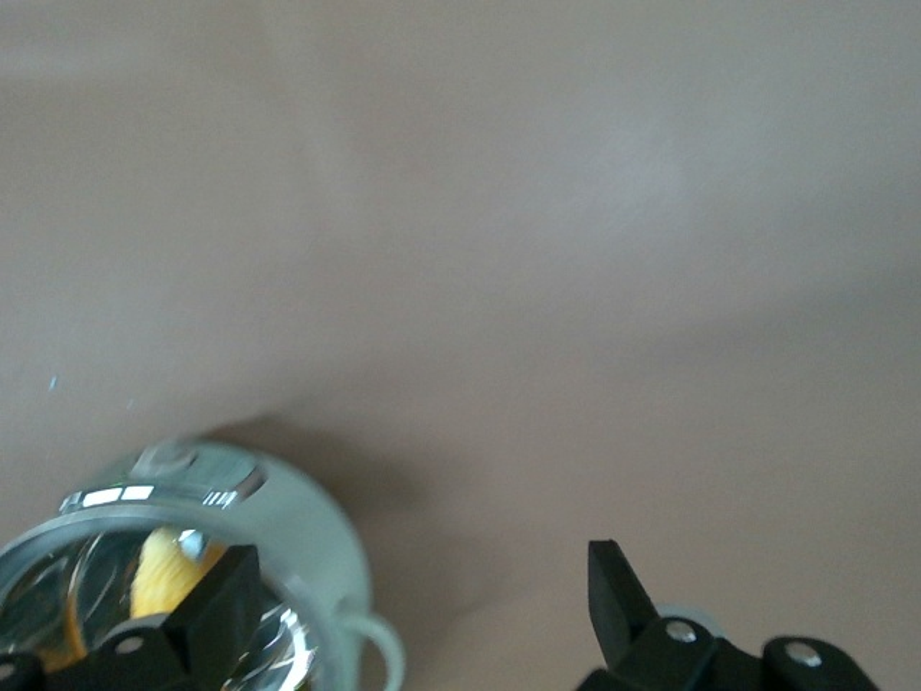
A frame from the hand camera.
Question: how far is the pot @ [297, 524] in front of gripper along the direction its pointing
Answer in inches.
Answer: Estimated 8 in.

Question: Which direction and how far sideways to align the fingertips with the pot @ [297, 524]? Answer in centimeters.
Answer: Probably 10 cm left.

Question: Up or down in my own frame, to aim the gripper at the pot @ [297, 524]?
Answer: Go down.

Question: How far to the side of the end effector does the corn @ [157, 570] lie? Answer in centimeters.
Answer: That's 17 cm left.

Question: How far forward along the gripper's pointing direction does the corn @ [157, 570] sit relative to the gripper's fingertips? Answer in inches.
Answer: That'd be 6 in.

